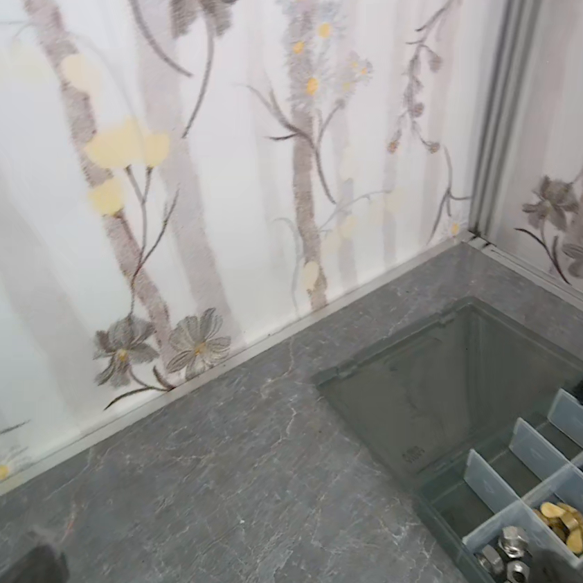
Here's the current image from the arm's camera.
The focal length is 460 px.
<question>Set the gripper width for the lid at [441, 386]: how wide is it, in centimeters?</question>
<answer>Approximately 17.9 cm</answer>
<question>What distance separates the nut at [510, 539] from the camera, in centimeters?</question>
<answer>Approximately 45.2 cm</answer>
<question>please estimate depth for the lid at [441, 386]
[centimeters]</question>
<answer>Approximately 61.6 cm</answer>
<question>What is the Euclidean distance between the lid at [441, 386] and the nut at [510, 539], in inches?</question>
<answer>Approximately 7.8 in</answer>
